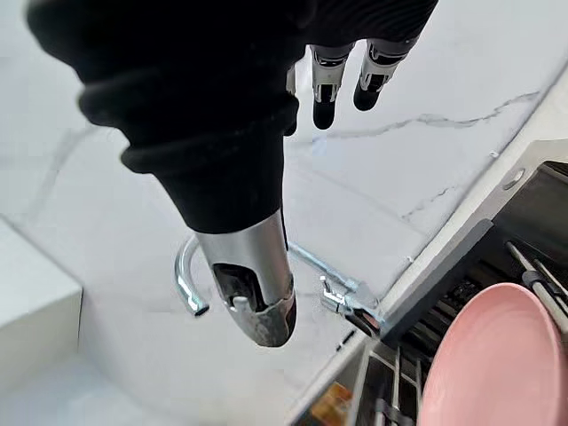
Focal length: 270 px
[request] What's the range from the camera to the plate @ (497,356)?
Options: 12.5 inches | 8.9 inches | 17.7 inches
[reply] 8.9 inches
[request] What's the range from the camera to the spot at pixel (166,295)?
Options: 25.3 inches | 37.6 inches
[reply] 25.3 inches
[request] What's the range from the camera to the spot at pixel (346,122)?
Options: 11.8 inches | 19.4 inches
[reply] 19.4 inches
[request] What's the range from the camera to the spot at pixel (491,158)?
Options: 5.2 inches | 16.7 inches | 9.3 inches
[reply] 16.7 inches
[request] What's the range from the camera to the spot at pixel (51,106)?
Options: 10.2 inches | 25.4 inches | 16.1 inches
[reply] 25.4 inches
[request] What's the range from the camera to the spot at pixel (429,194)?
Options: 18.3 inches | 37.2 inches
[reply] 18.3 inches
